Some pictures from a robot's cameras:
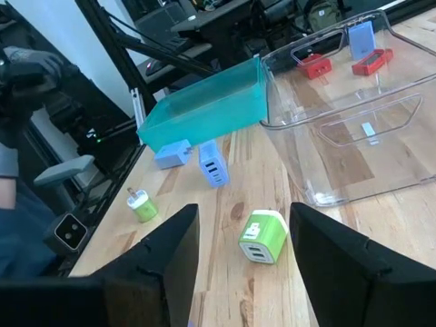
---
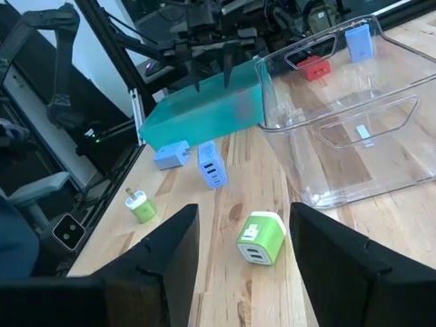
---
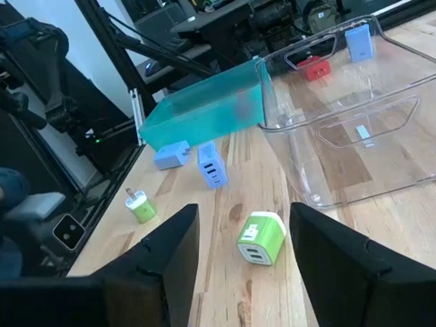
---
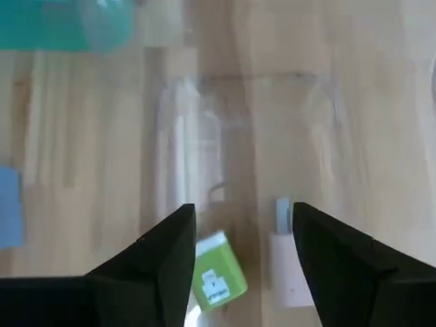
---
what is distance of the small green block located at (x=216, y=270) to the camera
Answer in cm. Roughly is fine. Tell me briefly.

Roughly 18 cm from the viewpoint.

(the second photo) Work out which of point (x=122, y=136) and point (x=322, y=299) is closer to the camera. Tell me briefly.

Looks like point (x=322, y=299).

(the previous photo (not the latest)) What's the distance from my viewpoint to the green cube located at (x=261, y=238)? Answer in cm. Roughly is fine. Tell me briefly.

Looks like 26 cm.

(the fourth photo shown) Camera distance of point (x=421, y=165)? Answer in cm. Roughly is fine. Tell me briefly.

I'd estimate 22 cm.

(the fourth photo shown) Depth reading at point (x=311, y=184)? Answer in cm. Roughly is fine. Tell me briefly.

22 cm, roughly.

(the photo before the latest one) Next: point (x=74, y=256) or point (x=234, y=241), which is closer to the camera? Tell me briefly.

Point (x=234, y=241) is closest.

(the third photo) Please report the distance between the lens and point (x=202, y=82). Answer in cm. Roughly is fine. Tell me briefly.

69 cm, roughly.

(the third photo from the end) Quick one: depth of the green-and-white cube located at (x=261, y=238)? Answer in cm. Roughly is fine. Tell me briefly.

It's about 26 cm away.

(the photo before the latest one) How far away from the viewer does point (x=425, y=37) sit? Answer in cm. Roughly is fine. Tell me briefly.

The camera is 52 cm from point (x=425, y=37).

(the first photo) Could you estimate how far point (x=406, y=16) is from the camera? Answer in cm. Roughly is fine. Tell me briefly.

About 62 cm from the camera.

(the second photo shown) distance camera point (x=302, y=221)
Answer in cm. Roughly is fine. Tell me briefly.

I'd say 9 cm.

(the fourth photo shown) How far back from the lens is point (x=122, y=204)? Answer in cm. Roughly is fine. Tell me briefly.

Point (x=122, y=204) sits about 22 cm away.

